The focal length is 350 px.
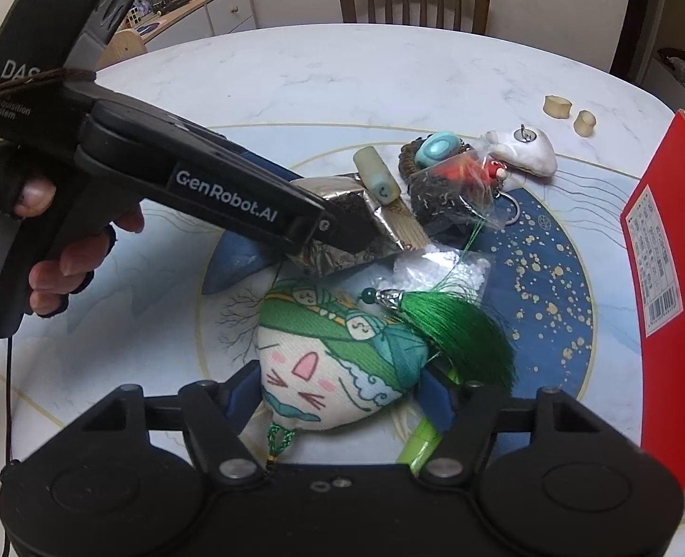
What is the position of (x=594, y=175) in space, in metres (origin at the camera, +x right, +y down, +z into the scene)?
(0.220, -0.091, 0.238)

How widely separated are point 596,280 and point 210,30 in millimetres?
1043

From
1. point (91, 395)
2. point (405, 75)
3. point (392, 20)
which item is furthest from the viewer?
point (392, 20)

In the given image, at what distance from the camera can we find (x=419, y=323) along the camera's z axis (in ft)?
0.48

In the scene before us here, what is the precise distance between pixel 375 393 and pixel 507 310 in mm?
105

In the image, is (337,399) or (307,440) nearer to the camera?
(337,399)

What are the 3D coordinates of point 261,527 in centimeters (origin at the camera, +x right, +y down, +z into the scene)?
(-1.2, 3.7, 4.2)

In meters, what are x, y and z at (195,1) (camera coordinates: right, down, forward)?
(-0.416, -0.786, 0.692)

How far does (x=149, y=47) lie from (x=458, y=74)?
649mm

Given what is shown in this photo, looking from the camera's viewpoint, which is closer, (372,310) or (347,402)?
(347,402)

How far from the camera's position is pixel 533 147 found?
221 millimetres

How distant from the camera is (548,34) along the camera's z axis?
0.81 m

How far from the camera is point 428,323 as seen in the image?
0.477ft

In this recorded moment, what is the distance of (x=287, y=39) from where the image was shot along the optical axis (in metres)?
0.43

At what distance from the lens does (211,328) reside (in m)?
0.19

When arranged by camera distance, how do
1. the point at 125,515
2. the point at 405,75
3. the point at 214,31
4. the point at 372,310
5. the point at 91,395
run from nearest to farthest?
the point at 125,515, the point at 372,310, the point at 91,395, the point at 405,75, the point at 214,31

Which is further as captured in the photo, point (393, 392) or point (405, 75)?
point (405, 75)

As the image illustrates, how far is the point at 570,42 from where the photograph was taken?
2.633ft

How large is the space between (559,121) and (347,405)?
1.123ft

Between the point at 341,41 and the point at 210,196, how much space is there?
16.85 inches

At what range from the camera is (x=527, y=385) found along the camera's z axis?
0.525 ft

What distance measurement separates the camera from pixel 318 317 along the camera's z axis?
5.11 inches

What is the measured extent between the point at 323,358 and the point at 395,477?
0.07 meters
